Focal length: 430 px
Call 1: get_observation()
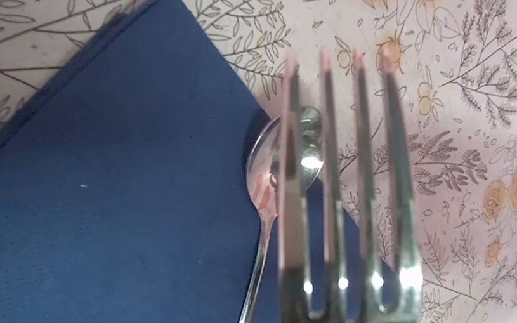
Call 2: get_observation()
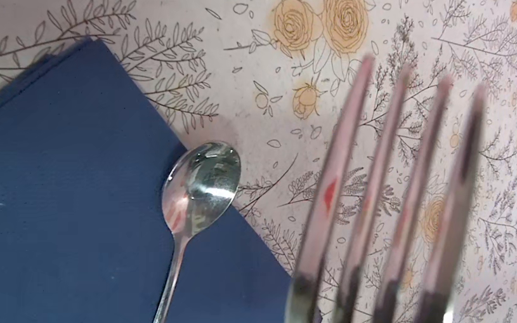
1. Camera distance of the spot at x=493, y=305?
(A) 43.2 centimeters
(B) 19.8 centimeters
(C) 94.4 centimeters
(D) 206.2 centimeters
A
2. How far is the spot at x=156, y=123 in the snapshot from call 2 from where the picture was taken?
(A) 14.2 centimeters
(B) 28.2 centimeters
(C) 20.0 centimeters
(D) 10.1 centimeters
C
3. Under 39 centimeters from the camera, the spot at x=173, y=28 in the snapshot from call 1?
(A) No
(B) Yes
B
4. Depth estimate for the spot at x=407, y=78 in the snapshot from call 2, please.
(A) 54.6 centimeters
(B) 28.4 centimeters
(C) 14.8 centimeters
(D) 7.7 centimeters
B
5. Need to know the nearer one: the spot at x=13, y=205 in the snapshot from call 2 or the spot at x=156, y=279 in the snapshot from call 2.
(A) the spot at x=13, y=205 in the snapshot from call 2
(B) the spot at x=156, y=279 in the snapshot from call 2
A
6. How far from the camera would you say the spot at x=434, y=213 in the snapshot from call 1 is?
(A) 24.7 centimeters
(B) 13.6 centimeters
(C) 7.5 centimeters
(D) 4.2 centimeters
A
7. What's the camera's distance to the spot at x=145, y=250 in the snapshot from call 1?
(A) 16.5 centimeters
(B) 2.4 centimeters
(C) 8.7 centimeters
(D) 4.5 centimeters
A
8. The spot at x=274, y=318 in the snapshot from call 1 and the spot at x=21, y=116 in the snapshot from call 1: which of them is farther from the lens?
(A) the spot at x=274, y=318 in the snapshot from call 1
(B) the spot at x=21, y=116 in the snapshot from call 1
A
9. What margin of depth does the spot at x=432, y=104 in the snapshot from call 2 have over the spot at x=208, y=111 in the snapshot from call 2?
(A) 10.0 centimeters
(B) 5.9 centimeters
A
